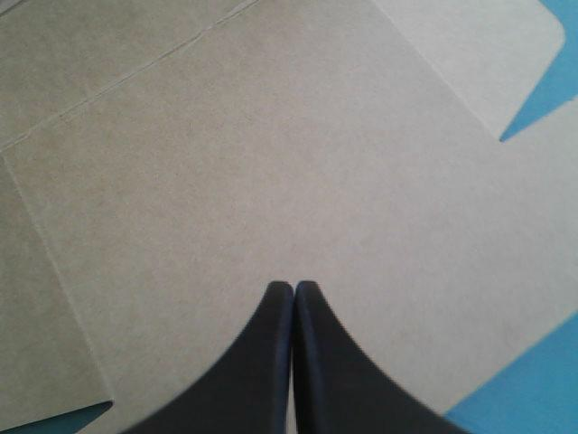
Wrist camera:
[request] Depth to the spot at (155, 43), please. (Unit: metres) Round it.
[reply] approx. 0.38 meters
[request] I need the depth offset of the spot at (316, 84) relative to the spot at (137, 411), please. (Unit: metres) Round it.
[reply] approx. 0.12 meters
[request] In this picture, how far from the camera is the spot at (424, 32)? (Unit: metres) Round it.
[reply] approx. 0.41 meters
